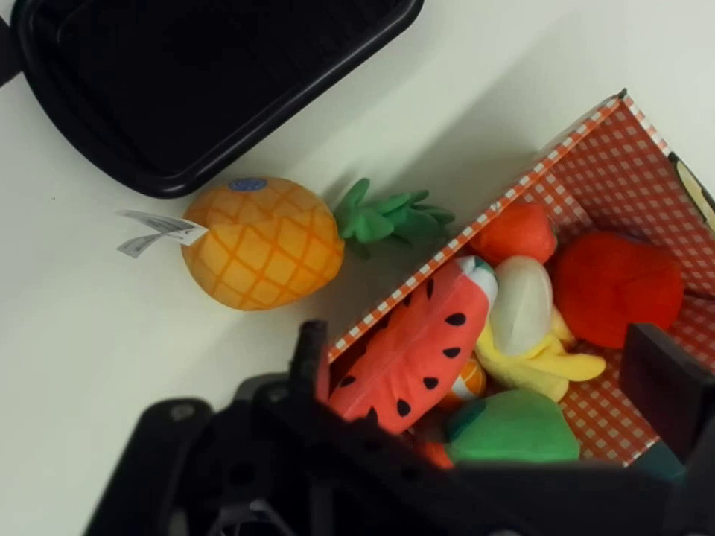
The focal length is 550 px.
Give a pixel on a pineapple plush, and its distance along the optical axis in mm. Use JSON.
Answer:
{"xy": [264, 246], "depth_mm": 310}

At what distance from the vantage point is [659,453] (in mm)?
388

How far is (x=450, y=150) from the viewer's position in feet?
1.283

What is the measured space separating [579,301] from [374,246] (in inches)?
5.66

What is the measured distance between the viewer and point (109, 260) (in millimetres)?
384

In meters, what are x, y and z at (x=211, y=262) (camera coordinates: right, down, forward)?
(-0.083, -0.003, 0.313)

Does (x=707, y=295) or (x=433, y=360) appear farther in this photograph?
(x=707, y=295)

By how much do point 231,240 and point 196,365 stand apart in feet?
0.445

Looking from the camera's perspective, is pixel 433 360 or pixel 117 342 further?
pixel 117 342

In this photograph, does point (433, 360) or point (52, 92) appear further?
point (52, 92)

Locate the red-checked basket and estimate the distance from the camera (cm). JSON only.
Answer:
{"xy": [655, 187], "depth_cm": 32.6}

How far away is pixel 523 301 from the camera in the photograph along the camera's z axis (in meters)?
0.323

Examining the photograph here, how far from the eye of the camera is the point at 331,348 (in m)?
0.305

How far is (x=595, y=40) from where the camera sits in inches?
15.33

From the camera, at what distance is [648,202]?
13.42 inches

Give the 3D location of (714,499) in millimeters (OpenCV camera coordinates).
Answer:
(51, 33, 77)

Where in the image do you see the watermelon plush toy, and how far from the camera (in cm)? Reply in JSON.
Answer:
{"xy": [417, 345], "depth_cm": 30.4}

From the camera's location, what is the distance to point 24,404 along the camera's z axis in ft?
1.294

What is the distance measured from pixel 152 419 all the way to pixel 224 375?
1.007 feet

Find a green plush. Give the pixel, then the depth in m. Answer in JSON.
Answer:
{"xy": [514, 427], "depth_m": 0.328}

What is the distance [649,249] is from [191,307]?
31.3 centimetres
